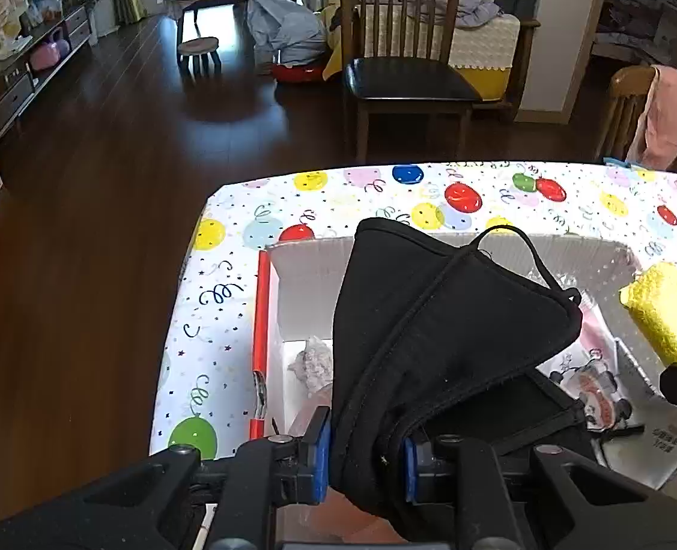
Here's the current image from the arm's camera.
Tell me how far into the scene the wooden chair at x=405, y=60 sits, measured from the camera. Around 153.4cm
Estimate the distance between the camera and the pink towel at x=664, y=114. Around 90.1cm
Which has more distance from the camera: the open white box at x=303, y=265 or the black cloth face mask at x=447, y=325? The open white box
Given point x=154, y=185 and point x=52, y=151, return the one closer to the camera. Point x=154, y=185
Now determine: point x=218, y=329 or the yellow cloth at x=676, y=325, which is farther from the camera? Point x=218, y=329
Now determine: point x=395, y=450 or point x=104, y=226, which is farther from the camera? Point x=104, y=226
camera-to-point x=406, y=161 minus camera-to-point x=665, y=295? Around 151.5cm
